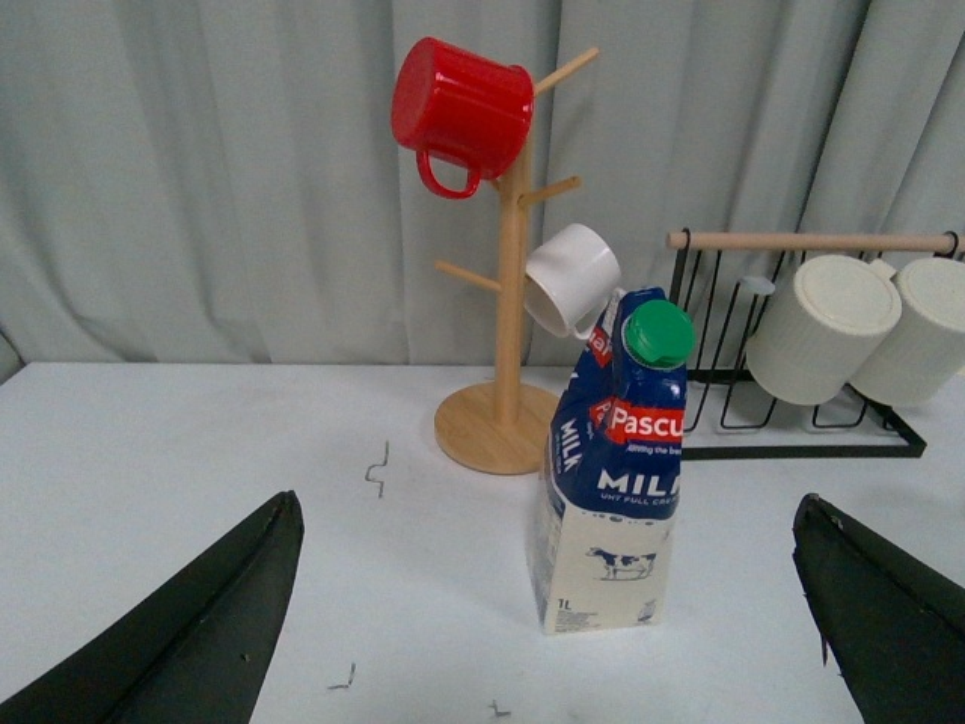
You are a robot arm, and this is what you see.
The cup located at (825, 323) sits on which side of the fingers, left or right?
right
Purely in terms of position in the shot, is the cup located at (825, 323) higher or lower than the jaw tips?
higher
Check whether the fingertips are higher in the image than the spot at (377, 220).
no
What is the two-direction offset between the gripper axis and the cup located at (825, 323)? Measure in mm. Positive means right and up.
[230, -110]
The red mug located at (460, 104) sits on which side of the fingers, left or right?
left
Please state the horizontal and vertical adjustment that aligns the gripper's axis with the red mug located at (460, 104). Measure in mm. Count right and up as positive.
[-21, 29]
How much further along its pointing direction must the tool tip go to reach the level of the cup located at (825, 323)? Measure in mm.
299
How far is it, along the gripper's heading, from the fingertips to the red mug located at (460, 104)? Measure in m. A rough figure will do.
0.31
